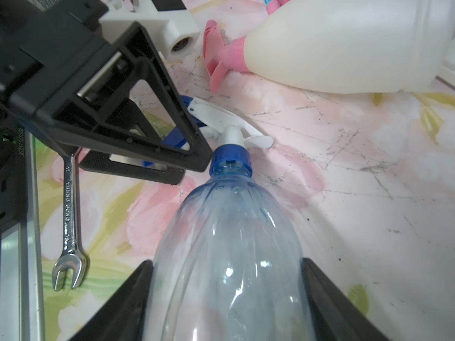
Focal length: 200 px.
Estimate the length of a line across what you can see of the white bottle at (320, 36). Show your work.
True size ≈ 20.0 cm
Edge pixels: (205, 36), (451, 36)
Size in pixels = 451 - 205 = 246 px
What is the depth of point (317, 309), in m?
0.078
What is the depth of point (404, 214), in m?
0.140
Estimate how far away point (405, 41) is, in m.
0.110
